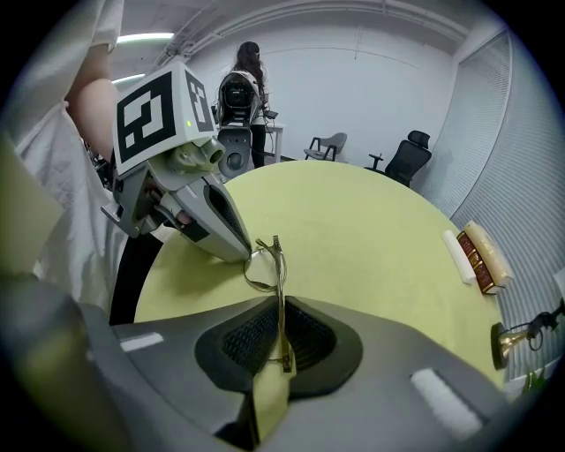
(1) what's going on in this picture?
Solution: two handheld grippers are holding a pair of glasses over a yellow-green table, with a person standing in the background of a white-walled room.
(2) What's the distance to the lenses near column 262, row 270 from the camera position? Use centimetres. Just the number.
Solution: 16.2
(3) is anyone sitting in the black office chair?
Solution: no, it's empty.
(4) What's the distance from my viewpoint to pixel column 388, row 236? Use centimetres. Just the number.
Solution: 22.9
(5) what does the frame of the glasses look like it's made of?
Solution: it looks like thin metal.
(6) Could you estimate how far pixel column 181, row 169 is from the camera? Use centimetres. Just the number.
Solution: 8.6
